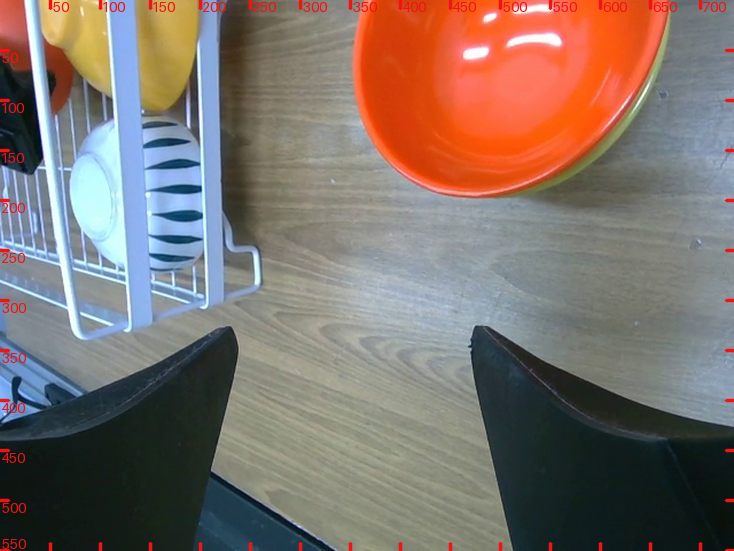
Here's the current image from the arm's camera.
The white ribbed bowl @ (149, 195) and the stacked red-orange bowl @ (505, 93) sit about 20.8 cm from each other.
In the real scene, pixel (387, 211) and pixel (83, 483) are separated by 23.0 cm, point to point.
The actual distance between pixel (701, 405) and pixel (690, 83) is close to 14.5 cm.
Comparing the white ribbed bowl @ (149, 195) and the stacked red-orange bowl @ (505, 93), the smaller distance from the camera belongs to the stacked red-orange bowl.
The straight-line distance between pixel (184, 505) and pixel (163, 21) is 24.7 cm.
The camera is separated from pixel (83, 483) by 7.1 cm.
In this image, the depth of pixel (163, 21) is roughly 24.3 cm.
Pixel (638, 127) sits 20.2 cm from the camera.
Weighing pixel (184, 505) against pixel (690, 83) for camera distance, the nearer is pixel (184, 505).
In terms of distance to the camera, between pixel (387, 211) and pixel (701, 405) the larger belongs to pixel (387, 211).
